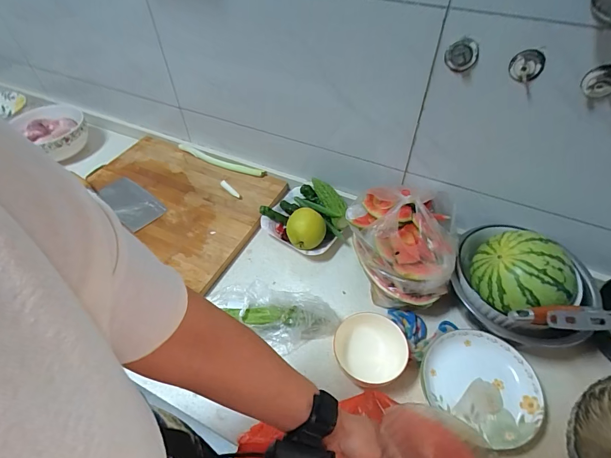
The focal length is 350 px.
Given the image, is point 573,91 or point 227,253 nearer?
point 573,91

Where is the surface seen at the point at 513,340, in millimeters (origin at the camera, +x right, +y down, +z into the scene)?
(342, 182, 569)

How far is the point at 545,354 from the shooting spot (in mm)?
604

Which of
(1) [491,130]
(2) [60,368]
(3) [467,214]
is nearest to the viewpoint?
(2) [60,368]

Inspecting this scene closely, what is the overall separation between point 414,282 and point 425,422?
208 mm

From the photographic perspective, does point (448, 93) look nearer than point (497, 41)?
No

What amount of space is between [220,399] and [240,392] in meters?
0.03

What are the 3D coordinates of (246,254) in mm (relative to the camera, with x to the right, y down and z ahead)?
(-130, 57, 763)

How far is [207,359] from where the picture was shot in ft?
1.06

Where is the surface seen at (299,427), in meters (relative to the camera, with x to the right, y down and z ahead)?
(-0.007, 0.225, 0.393)

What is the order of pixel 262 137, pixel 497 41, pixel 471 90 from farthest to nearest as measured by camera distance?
1. pixel 262 137
2. pixel 471 90
3. pixel 497 41

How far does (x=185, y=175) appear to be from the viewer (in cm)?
89.9

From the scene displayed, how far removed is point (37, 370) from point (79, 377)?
0.02 meters

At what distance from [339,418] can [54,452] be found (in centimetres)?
32.6

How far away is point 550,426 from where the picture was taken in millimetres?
539

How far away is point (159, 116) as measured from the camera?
3.064 ft

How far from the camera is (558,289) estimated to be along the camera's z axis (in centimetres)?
53.4

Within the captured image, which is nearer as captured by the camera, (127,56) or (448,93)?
(448,93)

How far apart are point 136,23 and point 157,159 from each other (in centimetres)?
32.5

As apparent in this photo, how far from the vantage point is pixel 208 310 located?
34.7cm

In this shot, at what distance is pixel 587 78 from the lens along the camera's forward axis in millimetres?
464

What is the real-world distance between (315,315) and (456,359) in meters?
0.25

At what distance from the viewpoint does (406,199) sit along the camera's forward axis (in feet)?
1.90
